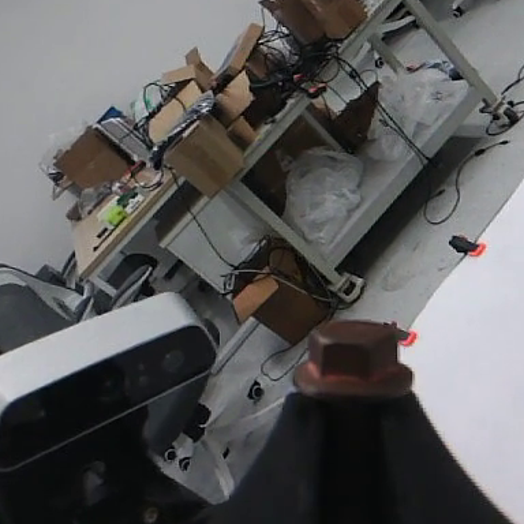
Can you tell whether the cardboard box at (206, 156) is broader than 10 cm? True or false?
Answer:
true
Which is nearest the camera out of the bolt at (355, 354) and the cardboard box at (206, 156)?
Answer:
Going with the bolt.
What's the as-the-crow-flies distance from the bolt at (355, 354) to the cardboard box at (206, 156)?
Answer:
Roughly 2345 mm.
